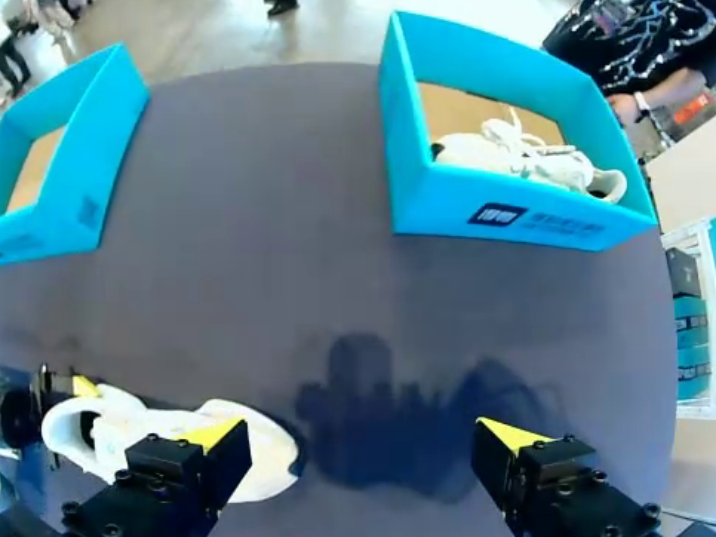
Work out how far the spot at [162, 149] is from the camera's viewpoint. Roughly 0.380 m.
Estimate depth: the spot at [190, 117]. About 0.400 m from the camera.
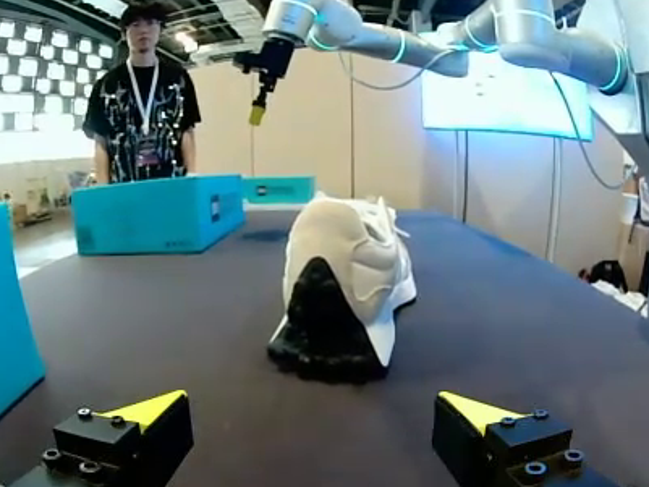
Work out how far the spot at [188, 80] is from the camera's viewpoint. Roughly 1.256 m.
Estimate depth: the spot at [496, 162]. About 2.236 m from the camera.
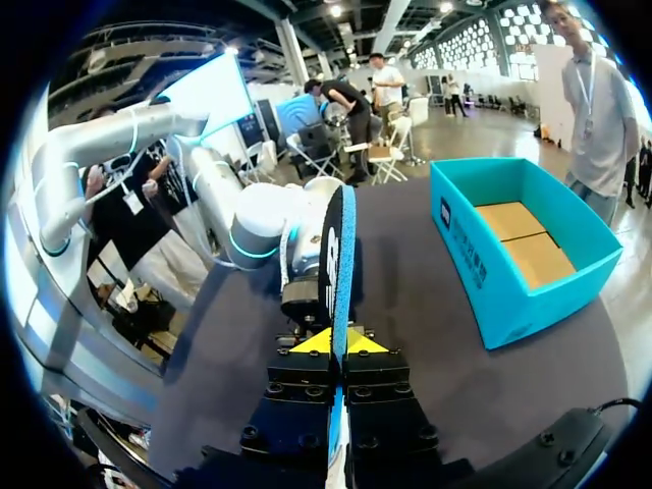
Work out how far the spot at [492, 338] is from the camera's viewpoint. Roughly 0.226 m.
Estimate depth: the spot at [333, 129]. About 2.695 m from the camera.
